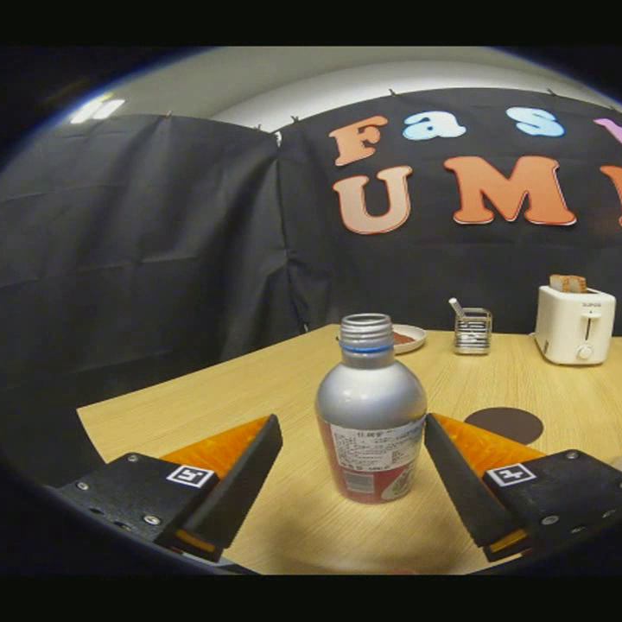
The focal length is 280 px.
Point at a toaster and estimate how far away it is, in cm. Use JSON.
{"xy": [574, 325], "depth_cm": 38.7}
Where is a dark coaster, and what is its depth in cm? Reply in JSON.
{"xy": [505, 425], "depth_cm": 28.3}
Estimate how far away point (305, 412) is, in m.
0.380
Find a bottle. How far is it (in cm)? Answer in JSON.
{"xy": [371, 414], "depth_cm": 15.1}
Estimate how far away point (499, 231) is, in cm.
73.7
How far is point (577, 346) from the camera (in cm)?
38.6
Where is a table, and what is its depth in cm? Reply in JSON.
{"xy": [218, 389], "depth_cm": 47.0}
